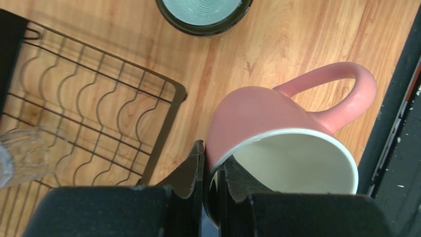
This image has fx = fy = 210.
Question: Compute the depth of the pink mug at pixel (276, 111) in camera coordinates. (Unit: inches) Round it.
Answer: 4 in

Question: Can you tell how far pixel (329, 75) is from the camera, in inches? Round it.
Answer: 5 in

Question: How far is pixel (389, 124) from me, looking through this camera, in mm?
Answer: 318 mm

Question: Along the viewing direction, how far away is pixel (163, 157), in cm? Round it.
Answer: 36 cm

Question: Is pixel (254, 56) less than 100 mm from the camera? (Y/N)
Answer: N

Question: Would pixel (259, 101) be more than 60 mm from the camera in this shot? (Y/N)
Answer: Y

